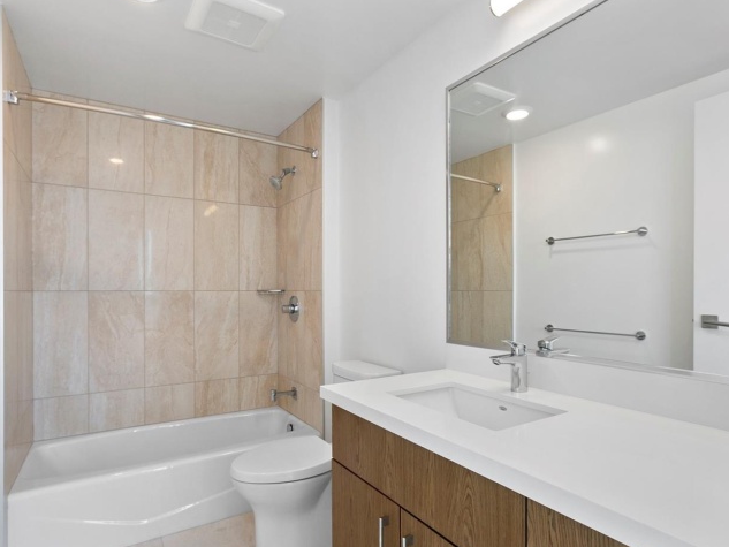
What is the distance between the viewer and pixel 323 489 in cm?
183

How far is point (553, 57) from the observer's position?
4.59ft

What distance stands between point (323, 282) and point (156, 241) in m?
1.16

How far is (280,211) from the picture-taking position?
3173 mm

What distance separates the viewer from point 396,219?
6.75ft

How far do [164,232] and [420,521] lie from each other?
2.48 metres

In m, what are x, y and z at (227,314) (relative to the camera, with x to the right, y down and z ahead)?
(-0.97, 0.30, 3.01)

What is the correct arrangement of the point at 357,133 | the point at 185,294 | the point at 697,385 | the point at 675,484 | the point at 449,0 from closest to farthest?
the point at 675,484 → the point at 697,385 → the point at 449,0 → the point at 357,133 → the point at 185,294

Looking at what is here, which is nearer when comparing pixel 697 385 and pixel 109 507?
pixel 697 385

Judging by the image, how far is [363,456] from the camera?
121 cm

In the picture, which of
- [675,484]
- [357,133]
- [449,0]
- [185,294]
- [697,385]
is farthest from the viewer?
[185,294]

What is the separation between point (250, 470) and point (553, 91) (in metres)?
1.77

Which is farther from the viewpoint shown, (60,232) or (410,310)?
(60,232)

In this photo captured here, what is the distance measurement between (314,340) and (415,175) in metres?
1.22

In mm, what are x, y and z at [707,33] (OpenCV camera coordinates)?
(813, -565, 1044)

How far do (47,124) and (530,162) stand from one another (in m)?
2.64

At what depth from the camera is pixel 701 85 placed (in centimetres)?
105

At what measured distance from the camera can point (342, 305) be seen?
254 centimetres

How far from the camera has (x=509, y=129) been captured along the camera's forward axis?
156 centimetres

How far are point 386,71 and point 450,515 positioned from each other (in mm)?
1971

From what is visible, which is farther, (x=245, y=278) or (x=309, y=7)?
(x=245, y=278)

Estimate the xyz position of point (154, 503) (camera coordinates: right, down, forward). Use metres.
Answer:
(-1.02, 1.13, 2.04)

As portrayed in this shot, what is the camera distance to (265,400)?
312 centimetres
